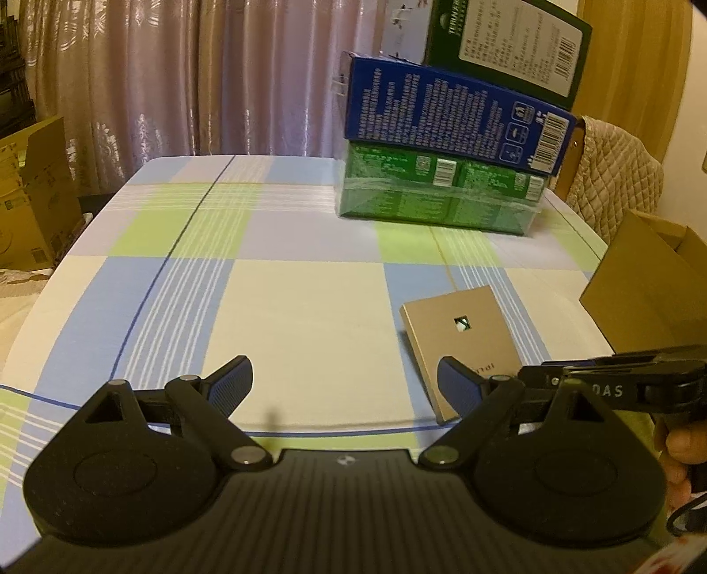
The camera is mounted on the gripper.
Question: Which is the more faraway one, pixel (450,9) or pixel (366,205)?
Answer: Pixel (366,205).

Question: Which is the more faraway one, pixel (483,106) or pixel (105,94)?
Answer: Pixel (105,94).

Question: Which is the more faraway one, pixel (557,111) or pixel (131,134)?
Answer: Pixel (131,134).

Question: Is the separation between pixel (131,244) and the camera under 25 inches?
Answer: Yep.

